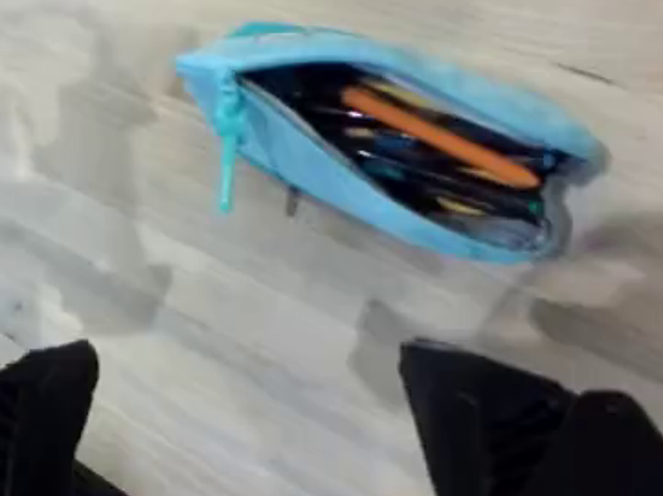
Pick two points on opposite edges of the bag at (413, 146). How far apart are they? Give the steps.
Real span ≈ 22.4 cm
Endpoints: (198, 104), (591, 181)
Span in the image = √((591 - 198)² + (181 - 104)²) = 400 px
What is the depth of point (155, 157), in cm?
48.1
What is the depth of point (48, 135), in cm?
52.2
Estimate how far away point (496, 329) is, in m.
0.389
